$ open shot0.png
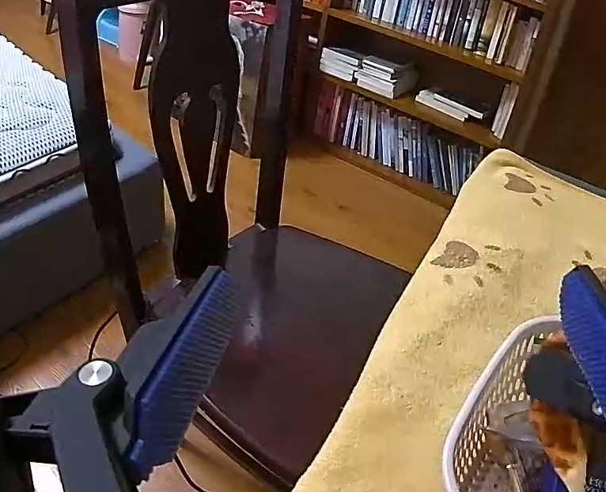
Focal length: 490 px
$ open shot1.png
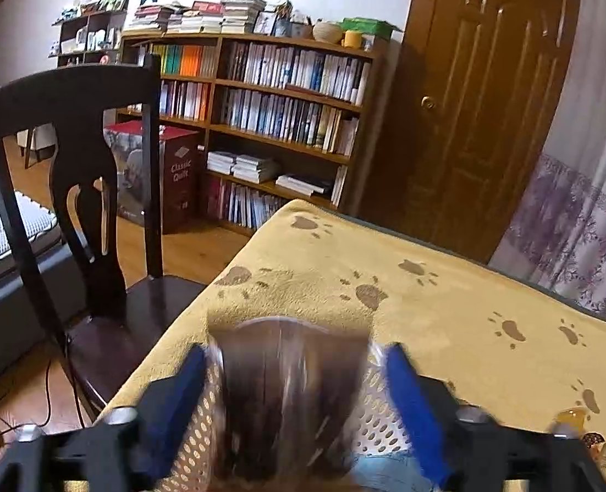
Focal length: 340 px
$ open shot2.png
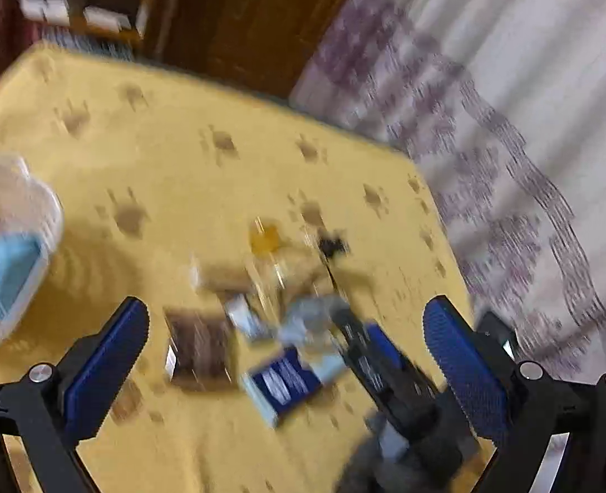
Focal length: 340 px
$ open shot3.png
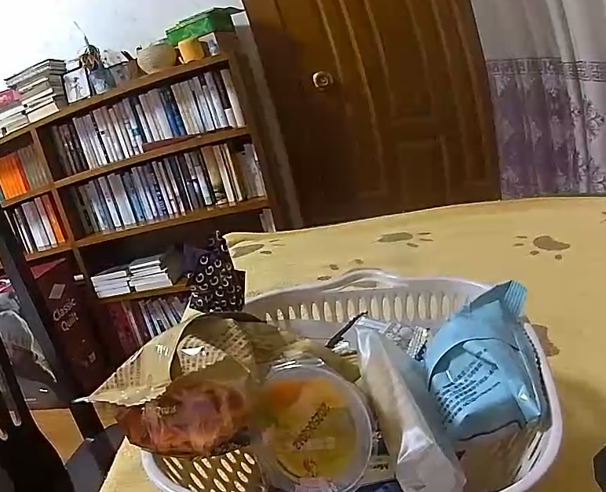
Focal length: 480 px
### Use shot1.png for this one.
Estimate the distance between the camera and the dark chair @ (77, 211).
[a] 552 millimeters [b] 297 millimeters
[a]

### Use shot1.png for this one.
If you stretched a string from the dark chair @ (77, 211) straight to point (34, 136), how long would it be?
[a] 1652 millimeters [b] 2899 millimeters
[b]

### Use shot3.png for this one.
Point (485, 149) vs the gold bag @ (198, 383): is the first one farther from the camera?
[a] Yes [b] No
[a]

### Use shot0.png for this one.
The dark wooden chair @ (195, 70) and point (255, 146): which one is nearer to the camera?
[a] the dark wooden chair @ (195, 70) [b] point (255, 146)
[a]

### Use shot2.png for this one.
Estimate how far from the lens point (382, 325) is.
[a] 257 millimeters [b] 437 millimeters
[b]

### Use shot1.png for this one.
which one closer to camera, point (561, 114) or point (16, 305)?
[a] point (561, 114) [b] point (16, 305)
[b]

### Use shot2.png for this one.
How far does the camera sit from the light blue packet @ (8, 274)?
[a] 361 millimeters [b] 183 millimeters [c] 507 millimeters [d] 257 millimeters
[b]

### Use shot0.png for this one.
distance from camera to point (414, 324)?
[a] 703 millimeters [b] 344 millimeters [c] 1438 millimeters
[b]

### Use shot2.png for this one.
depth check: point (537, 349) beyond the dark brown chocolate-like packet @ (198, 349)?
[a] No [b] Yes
[b]

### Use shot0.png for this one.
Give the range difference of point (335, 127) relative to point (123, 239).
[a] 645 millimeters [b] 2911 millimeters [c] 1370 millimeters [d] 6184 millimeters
[c]

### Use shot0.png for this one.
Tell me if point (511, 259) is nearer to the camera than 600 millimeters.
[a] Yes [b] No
[a]

